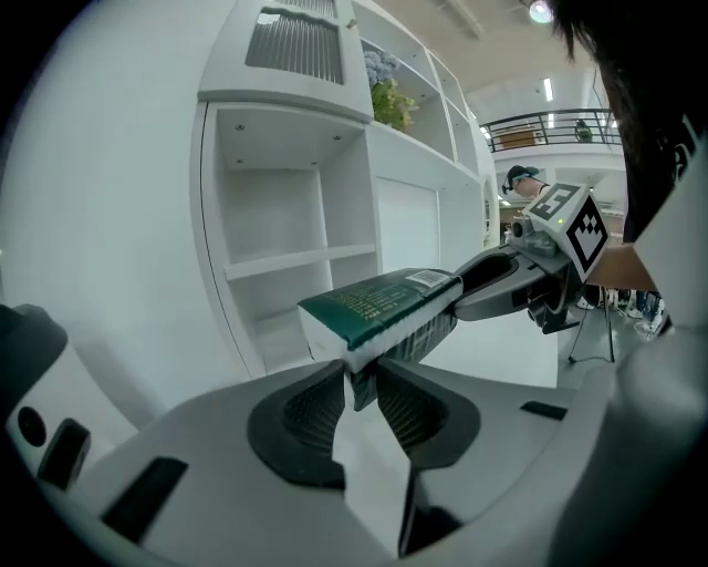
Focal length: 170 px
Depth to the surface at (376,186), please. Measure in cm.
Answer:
Looks like 29.5 cm.
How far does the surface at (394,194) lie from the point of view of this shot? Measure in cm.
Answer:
The surface at (394,194) sits about 64.6 cm away.
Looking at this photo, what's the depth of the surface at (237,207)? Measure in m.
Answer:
Roughly 0.351 m.
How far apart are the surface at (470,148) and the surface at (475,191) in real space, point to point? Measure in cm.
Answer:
Best guess: 21.2 cm.
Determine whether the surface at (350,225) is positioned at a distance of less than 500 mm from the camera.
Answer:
yes
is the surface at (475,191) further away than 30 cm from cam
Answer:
yes
